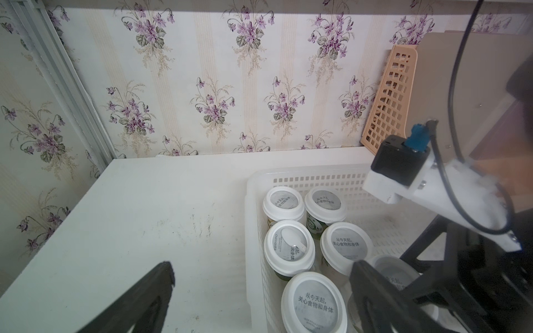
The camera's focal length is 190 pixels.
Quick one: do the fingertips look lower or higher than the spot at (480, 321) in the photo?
higher
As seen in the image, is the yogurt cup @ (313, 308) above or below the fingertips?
below
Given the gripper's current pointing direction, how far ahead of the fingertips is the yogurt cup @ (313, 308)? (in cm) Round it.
6 centimeters
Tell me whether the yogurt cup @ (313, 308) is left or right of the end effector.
right
